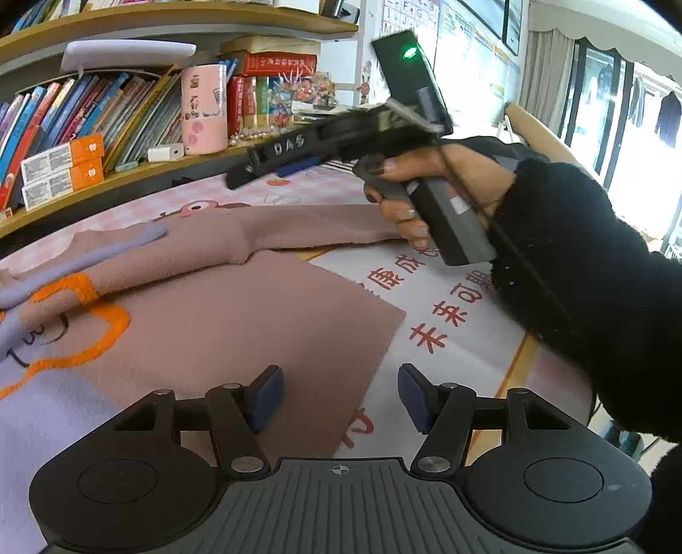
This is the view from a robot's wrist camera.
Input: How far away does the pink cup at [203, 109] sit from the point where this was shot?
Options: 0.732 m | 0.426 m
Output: 0.426 m
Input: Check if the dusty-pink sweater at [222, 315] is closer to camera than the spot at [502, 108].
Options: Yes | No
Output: Yes
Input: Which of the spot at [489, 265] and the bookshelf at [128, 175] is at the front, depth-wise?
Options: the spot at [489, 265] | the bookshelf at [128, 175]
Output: the spot at [489, 265]
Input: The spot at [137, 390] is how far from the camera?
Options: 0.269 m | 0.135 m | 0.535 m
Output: 0.135 m
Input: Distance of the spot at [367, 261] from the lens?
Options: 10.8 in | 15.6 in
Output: 10.8 in
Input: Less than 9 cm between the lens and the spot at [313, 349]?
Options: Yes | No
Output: No
